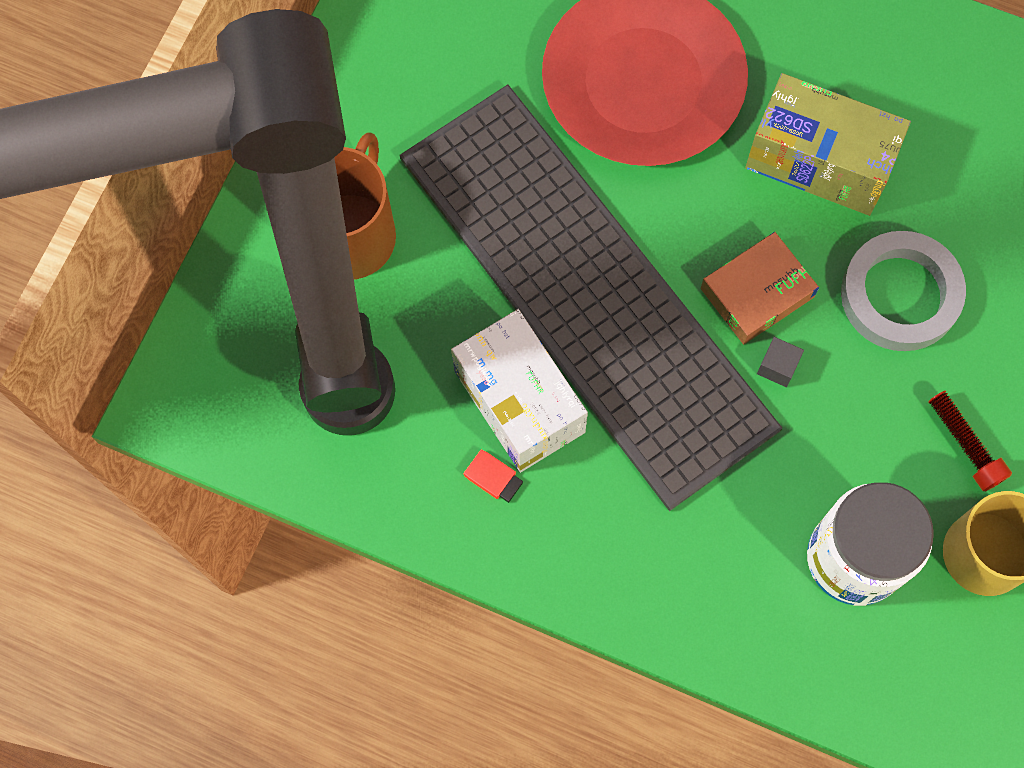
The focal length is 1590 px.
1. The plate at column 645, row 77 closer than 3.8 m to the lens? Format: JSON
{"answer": true}
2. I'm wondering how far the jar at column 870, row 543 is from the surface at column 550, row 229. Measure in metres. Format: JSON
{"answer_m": 0.43}
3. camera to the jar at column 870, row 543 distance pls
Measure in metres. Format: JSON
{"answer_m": 1.32}
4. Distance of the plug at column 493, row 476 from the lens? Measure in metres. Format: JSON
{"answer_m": 1.46}
